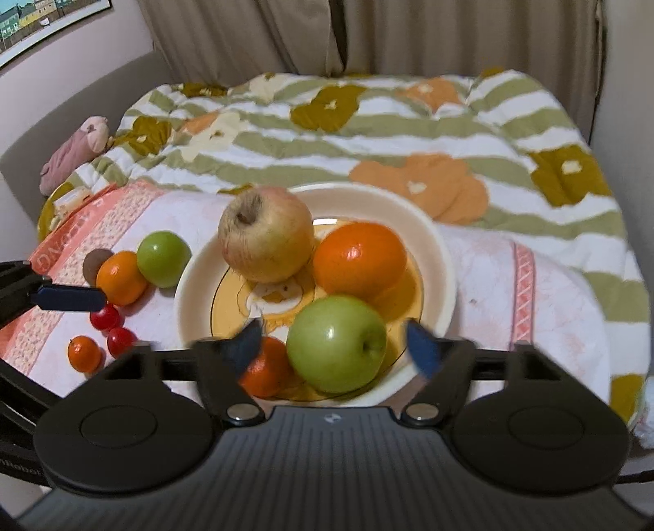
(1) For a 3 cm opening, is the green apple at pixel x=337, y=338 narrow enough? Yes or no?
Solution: No
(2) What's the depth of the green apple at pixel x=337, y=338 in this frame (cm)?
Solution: Around 14.2 cm.
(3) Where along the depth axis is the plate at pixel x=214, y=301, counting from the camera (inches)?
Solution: 9.2 in.
